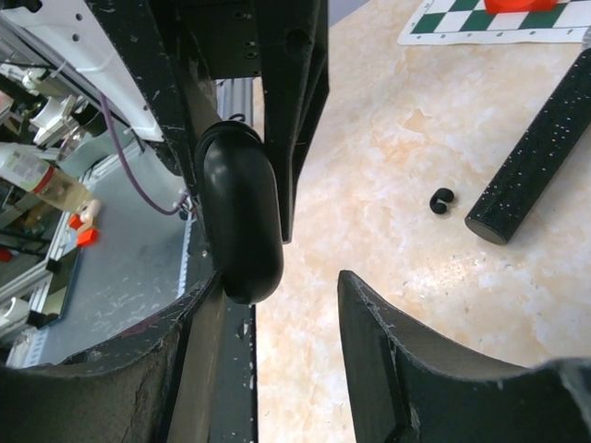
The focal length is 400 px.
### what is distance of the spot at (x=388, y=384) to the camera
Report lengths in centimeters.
The depth is 7.7 centimeters.

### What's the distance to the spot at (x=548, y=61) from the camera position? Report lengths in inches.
Estimated at 16.1 inches.

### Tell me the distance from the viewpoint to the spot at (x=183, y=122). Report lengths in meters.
About 0.139 meters.

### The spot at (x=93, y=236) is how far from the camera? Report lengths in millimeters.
Depth: 796 millimeters.

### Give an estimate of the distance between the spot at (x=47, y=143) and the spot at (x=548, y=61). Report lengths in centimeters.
About 147.3 centimeters apart.

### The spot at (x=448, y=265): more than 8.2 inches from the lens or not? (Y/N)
Y

